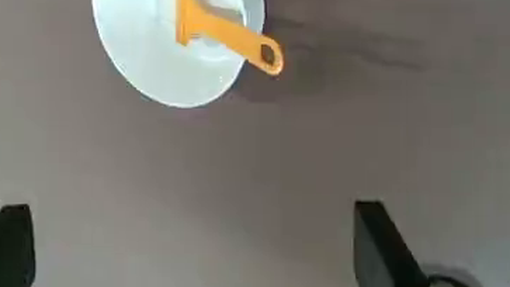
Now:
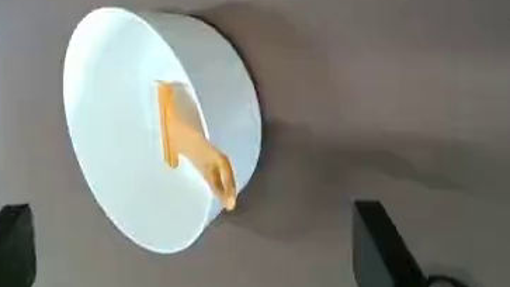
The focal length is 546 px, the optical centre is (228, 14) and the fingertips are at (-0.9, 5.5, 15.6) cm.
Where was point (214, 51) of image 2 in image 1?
out of view
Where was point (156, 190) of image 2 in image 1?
[169, 61]
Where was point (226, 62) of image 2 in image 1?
out of view
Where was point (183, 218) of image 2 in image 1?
[196, 83]
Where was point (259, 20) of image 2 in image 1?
out of view
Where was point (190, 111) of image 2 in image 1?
[207, 4]
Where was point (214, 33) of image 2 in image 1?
out of view
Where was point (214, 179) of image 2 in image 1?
[261, 55]
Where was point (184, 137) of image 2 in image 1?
[210, 23]
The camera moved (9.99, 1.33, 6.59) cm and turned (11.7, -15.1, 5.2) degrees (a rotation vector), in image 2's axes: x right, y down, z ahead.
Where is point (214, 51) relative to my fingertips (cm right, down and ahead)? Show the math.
In image 1: out of view, so can't triangulate
Estimated depth ≈ 24.7 cm
Right of the camera = (x − centre x) × depth ÷ focal length = (214 − 228) × 24.7 ÷ 546 = -0.6 cm
Down from the camera = (y − centre y) × depth ÷ focal length = (51 − 14) × 24.7 ÷ 546 = 1.7 cm
From the fingertips = (right, down, depth) − fingertips = (-0.6, 1.7, 24.7) − (-0.9, 5.5, 15.6) = (0.3, -3.8, 9.1) cm
If I closed now, would that point be between the fingertips? no
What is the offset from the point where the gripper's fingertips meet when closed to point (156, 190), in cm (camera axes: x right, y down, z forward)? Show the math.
In image 1: (169, 61)
Lens distortion: small
Without the rotation = (169, 61) rotated by (-11.7, 15.1, -5.2) degrees = (325, 177)
Disparity in x = 325 − 156 = 169 px
Pixels from centre = 325 − 228 = 97 px
Depth = (focal length × move right − pixels from centre × move ahead) ÷ disparity = (546 × 9.99 − 97 × 6.59) ÷ 169 = (5454.54 − 639.23) ÷ 169 = 4815.31 ÷ 169 = 28.5 cm
Right of the camera = (x − centre x) × depth ÷ focal length = (156 − 228) × 28.5 ÷ 546 = -3.8 cm
Down from the camera = (y − centre y) × depth ÷ focal length = (190 − 14) × 28.5 ÷ 546 = 9.2 cm
From the fingertips = (right, down, depth) − fingertips = (-3.8, 9.2, 28.5) − (-0.9, 5.5, 15.6) = (-2.9, 3.7, 12.9) cm
If I closed now, would that point be between the fingertips? no
